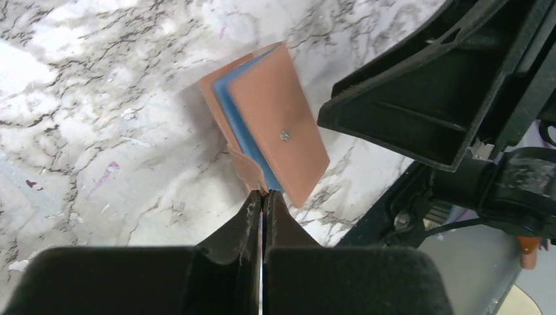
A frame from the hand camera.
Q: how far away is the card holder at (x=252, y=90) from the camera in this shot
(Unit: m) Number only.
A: 0.175
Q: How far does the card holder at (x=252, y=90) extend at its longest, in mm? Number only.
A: 113
